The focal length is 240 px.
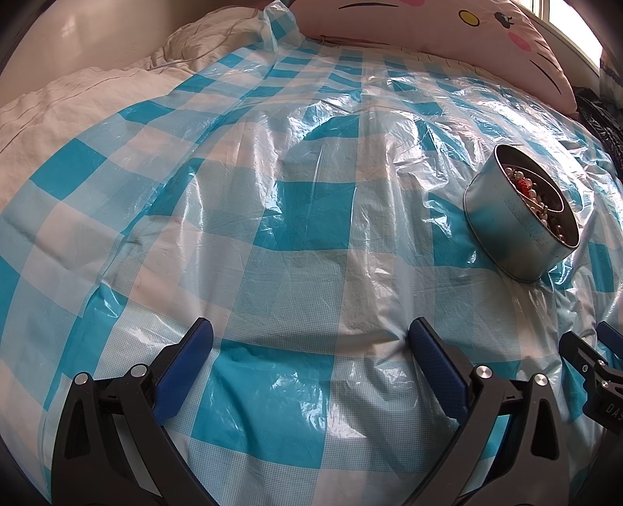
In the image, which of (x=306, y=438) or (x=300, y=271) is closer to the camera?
(x=306, y=438)

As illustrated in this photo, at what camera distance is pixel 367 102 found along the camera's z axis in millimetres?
231

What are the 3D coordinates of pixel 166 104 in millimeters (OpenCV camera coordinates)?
(-159, -168, 195)

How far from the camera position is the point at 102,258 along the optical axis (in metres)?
0.096

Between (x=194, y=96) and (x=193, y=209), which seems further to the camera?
(x=194, y=96)

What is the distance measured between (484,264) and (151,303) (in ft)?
0.603

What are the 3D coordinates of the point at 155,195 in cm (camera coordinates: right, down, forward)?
(-10.3, -3.9, 13.6)

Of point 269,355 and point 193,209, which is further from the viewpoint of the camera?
point 193,209

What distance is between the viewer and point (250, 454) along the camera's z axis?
0.069 m

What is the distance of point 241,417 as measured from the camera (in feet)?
0.262

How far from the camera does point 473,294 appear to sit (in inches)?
4.32

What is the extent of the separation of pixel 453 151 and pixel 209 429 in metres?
0.259

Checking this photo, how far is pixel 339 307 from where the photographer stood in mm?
110

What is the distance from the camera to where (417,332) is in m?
0.096

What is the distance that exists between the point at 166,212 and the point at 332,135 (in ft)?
0.467

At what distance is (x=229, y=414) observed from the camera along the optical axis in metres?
0.080

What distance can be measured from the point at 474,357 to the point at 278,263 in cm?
11.5

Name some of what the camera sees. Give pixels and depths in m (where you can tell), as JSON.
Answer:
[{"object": "window", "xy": [564, 23]}, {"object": "crinkled plastic sheet", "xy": [311, 202], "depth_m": 0.148}]
